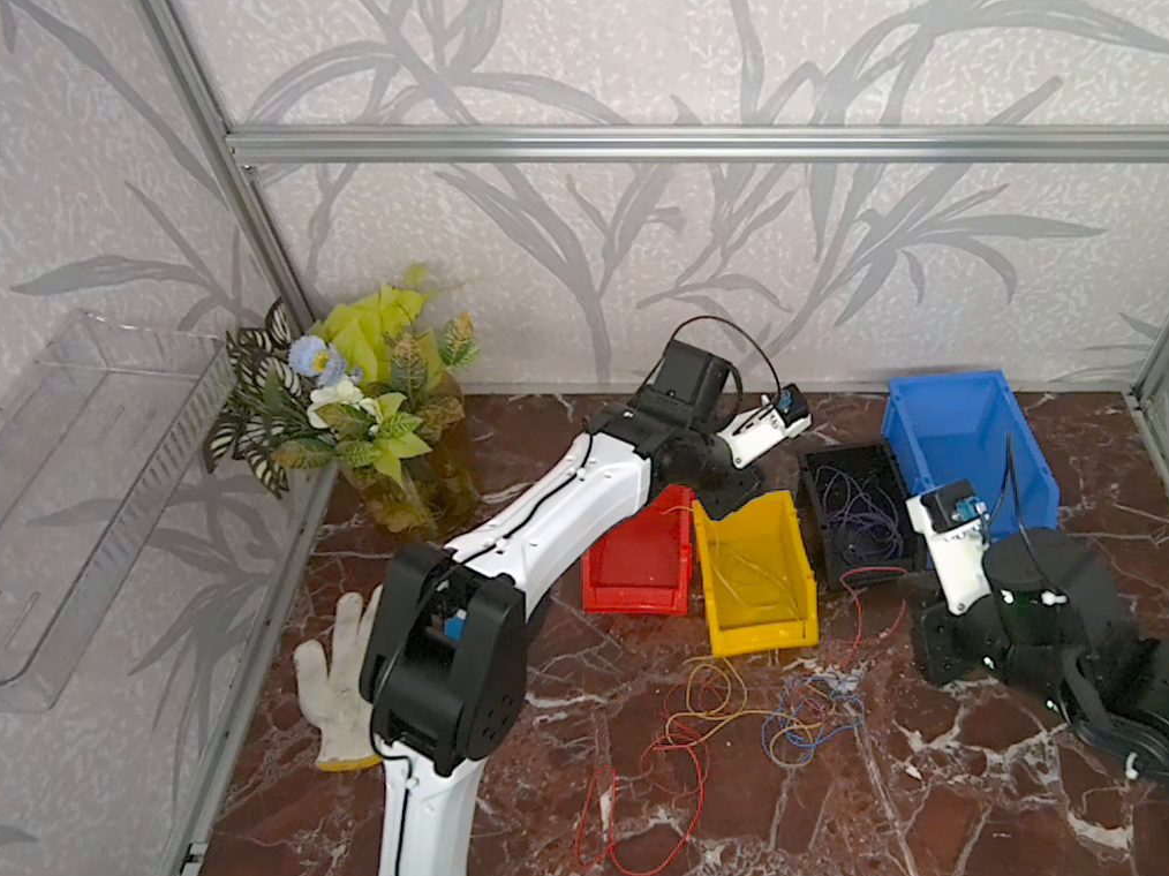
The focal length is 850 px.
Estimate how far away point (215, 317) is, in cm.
98.3
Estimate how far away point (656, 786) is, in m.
0.87
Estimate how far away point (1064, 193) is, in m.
1.05
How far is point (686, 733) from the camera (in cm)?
90.0
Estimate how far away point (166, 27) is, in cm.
84.4
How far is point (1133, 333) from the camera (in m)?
1.21
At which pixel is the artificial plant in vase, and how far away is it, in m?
(368, 391), 0.902 m
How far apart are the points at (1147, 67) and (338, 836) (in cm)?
116.6
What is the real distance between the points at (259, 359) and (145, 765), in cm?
43.1
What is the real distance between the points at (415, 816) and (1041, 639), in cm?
43.2
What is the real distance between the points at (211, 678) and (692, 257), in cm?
76.5
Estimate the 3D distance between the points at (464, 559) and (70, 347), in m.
0.49
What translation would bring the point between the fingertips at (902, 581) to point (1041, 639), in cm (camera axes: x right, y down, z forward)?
4.0, 0.7, -20.1
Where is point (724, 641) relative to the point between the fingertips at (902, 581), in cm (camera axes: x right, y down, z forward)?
-14.8, 9.6, 21.0
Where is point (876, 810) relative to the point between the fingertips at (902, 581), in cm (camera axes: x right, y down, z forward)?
0.4, 24.9, 12.9
